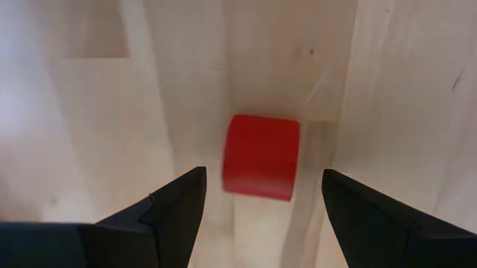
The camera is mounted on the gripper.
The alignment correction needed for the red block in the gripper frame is 2 mm left and 15 mm up.
